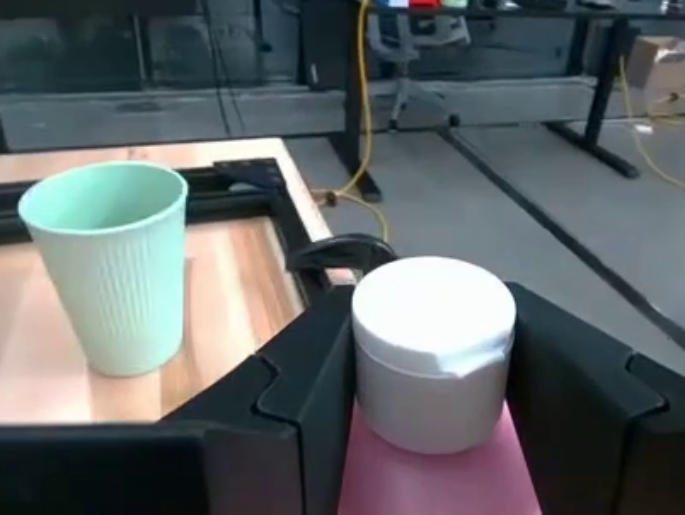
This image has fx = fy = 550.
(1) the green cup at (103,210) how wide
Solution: My estimate is 0.070m.
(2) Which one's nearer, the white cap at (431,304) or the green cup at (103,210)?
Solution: The white cap is closest.
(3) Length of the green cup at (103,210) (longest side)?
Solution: 0.120m, roughly.
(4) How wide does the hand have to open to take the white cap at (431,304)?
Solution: roughly 0.026m
